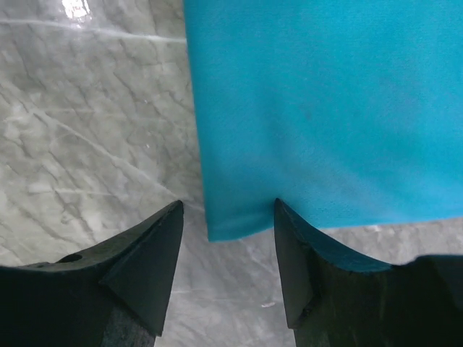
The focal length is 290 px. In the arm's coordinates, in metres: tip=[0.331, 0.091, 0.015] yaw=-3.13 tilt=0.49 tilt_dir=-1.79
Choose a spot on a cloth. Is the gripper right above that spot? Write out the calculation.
Cloth: pixel (328, 100)
Where the gripper would land: (226, 204)
Error right in the picture ≈ 0.049 m
Error up in the picture ≈ 0.053 m
Picture right, in the arm's axes = (cos(yaw), sin(yaw)) = (cos(-3.13), sin(-3.13)) = (-1.000, -0.012)
Picture up, in the arm's axes = (-sin(yaw), cos(yaw)) = (0.012, -1.000)
Move = error right × picture right + error up × picture up = 0.049 × (-1.000, -0.012) + 0.053 × (0.012, -1.000) = (-0.048, -0.054) m
New position = tip + move = (0.331, 0.091) + (-0.048, -0.054) = (0.283, 0.037) m
Length of the move = √((-0.048)² + (-0.054)²) = 0.072 m
Lined up (within 0.02 m)? 0.072 ≥ 0.02, so no
